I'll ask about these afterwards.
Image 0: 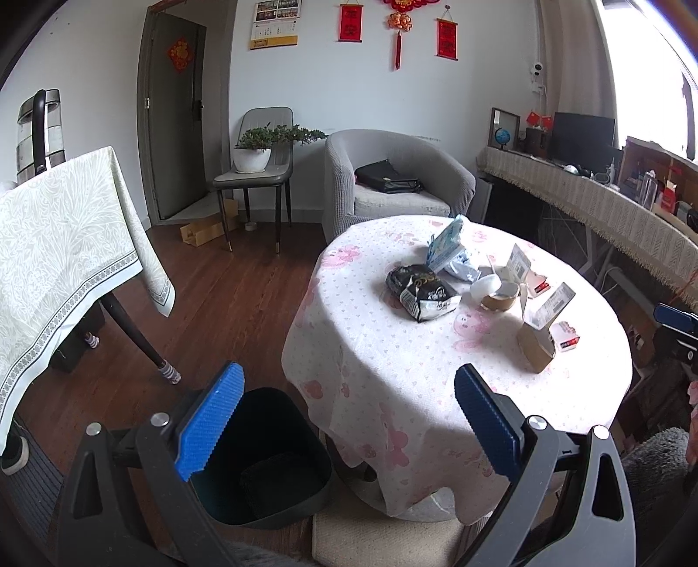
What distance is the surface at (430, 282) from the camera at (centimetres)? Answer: 27.5
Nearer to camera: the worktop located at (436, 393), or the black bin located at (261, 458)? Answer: worktop
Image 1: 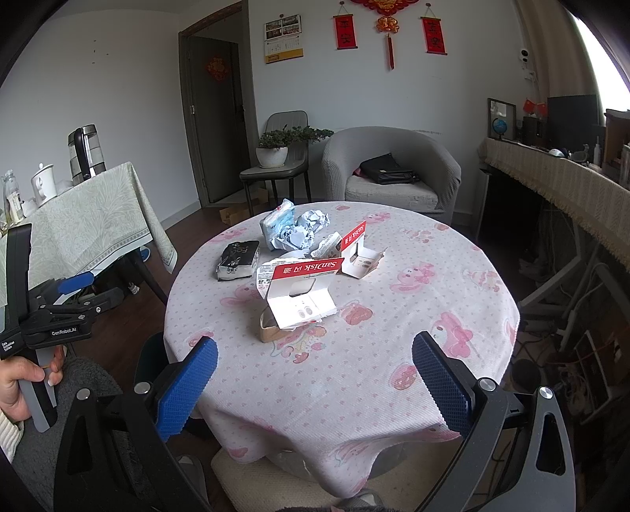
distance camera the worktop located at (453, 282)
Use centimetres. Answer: 27.6
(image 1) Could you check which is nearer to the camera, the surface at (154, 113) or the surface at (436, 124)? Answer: surface at (436, 124)
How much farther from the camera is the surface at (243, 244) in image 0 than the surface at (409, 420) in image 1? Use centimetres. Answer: 140.4
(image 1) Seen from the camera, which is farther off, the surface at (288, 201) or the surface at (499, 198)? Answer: surface at (499, 198)
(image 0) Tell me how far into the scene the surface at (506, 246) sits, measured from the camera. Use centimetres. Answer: 44.5
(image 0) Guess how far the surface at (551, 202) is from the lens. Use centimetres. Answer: 91.8
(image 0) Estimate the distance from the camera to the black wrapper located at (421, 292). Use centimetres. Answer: 26.9
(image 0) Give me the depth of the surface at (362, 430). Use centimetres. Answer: 24.4
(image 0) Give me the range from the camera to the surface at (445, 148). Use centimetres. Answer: 153.3
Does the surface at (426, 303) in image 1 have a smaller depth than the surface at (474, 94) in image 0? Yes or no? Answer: yes
